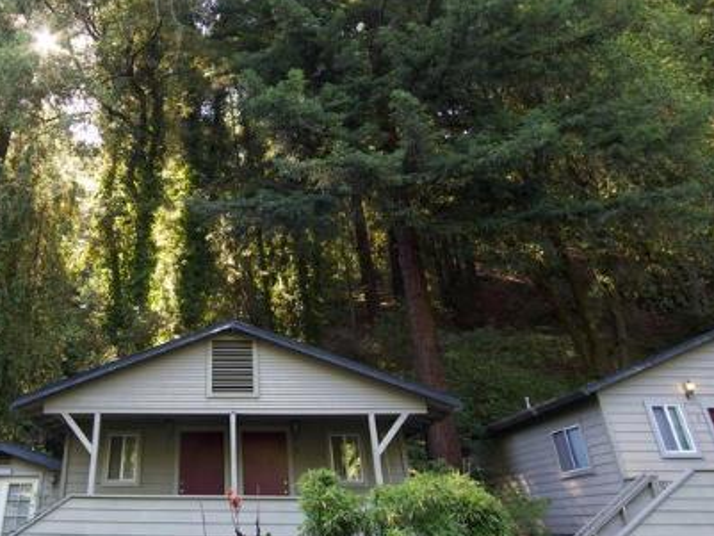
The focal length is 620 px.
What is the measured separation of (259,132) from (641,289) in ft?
40.9

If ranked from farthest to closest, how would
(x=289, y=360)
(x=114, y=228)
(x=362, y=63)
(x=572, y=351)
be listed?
1. (x=572, y=351)
2. (x=114, y=228)
3. (x=362, y=63)
4. (x=289, y=360)

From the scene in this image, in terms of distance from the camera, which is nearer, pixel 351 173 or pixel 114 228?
pixel 351 173

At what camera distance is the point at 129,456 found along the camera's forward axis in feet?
38.7

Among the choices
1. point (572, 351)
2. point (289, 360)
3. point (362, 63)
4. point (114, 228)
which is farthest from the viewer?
point (572, 351)

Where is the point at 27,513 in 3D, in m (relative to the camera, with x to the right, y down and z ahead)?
(-6.31, 4.75, 11.03)

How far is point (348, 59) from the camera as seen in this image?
14.0 m

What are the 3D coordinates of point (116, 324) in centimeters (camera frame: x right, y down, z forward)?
(-624, 149, 1514)

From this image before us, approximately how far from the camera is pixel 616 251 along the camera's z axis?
60.7ft

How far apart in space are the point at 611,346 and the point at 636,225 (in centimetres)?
641

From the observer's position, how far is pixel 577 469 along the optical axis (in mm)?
13379

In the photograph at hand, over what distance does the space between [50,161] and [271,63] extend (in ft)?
21.2

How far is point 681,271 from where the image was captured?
20.2 m

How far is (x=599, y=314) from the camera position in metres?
21.0

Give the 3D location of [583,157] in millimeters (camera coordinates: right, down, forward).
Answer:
(4822, -2525, 15197)

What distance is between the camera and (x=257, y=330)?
11633 millimetres

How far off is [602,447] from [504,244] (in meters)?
5.98

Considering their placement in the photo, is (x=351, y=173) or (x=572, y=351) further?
(x=572, y=351)

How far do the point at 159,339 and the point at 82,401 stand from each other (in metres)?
6.28

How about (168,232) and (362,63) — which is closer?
(362,63)

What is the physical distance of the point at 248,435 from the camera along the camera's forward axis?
12464 millimetres

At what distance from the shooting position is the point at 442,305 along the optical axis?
81.6 ft

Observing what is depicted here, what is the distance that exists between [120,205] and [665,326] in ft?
58.3
